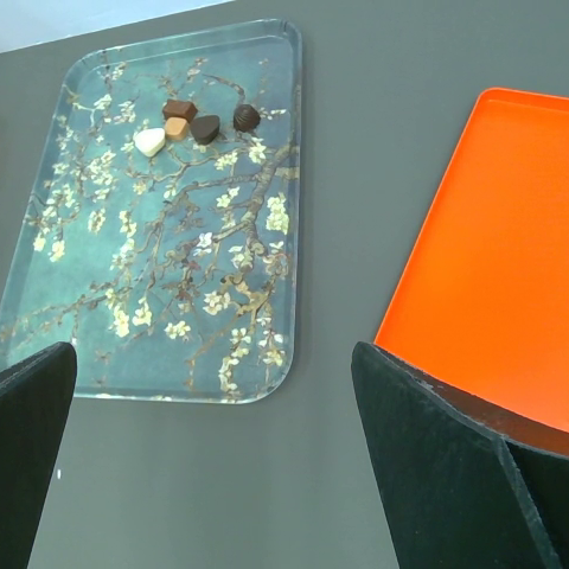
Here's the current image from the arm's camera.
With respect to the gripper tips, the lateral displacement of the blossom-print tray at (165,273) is 5.3 centimeters left.
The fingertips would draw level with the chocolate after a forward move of 38.4 centimeters.
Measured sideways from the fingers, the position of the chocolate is 2.7 centimeters left.
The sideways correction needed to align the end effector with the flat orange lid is 23.9 centimeters right.
